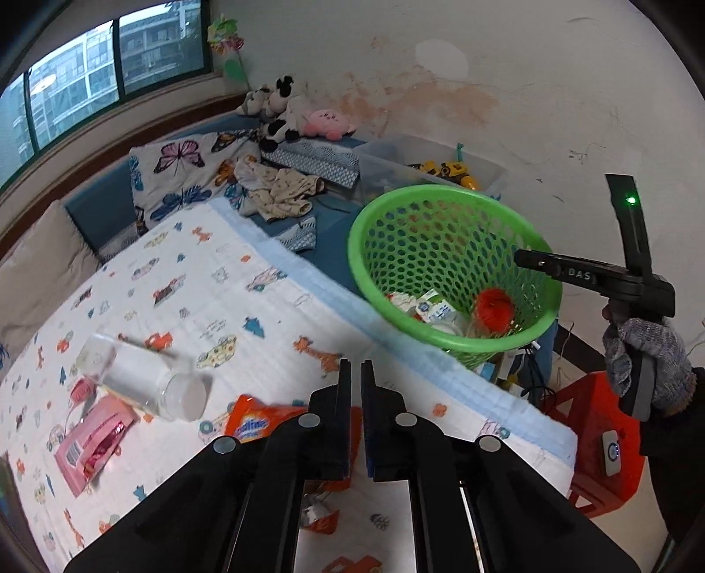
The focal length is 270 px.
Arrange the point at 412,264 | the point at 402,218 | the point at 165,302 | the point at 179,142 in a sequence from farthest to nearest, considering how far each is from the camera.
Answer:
the point at 179,142, the point at 412,264, the point at 402,218, the point at 165,302

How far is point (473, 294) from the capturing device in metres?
0.465

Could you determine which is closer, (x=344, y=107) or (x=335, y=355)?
(x=335, y=355)

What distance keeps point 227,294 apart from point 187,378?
0.128m

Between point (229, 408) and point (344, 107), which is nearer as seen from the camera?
point (229, 408)

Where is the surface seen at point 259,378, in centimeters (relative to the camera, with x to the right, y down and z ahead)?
(-8.2, 7.0, 22.5)

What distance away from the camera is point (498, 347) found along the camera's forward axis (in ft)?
0.704

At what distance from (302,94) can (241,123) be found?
31.9 cm

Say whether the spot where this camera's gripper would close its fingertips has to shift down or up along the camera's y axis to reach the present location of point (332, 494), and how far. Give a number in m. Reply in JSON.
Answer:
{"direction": "down", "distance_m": 0.108}

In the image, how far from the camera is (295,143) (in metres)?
1.011

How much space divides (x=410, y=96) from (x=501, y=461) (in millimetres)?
1069

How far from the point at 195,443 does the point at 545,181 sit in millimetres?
1021

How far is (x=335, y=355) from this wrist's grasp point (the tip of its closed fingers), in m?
0.113

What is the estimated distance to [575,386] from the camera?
48.9cm

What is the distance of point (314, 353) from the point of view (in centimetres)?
24.4

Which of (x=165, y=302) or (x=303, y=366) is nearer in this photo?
(x=303, y=366)

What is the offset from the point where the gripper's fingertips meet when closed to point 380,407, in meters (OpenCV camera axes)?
(0.010, 0.001, -0.045)

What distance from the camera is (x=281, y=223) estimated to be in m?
0.895

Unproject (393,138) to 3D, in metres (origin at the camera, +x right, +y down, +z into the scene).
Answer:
(0.158, -0.611, 0.887)

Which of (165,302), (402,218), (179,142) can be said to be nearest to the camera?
(165,302)

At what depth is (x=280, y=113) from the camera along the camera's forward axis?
99.2 centimetres

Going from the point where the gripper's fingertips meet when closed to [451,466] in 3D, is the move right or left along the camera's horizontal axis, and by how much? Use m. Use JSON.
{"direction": "right", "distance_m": 0.026}

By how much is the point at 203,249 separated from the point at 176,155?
799 millimetres

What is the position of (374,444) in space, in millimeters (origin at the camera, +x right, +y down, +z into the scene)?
(7, 42, 72)

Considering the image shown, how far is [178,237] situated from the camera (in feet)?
1.218

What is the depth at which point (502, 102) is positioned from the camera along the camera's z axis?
1.890ft

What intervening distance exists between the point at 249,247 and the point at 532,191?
0.869 m
